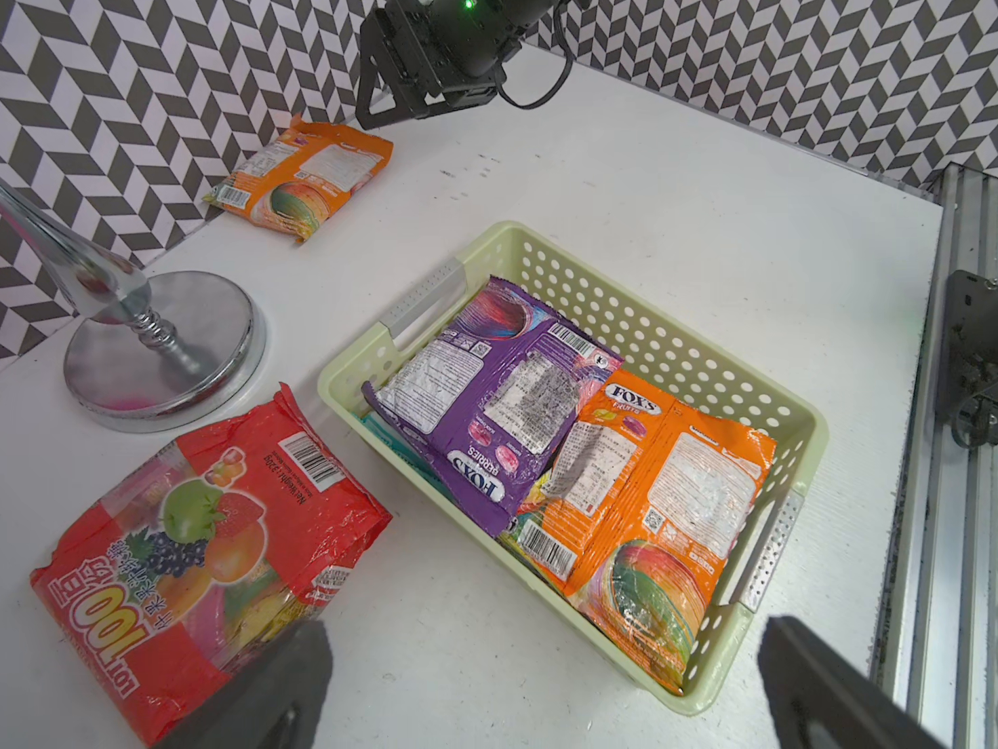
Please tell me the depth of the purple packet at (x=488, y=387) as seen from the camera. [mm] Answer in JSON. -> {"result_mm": 322}
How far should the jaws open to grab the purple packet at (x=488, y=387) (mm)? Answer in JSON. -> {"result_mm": 119}
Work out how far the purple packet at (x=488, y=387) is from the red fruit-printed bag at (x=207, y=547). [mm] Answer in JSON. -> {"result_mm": 198}
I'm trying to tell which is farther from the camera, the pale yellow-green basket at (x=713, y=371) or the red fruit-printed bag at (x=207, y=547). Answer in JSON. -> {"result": "pale yellow-green basket"}
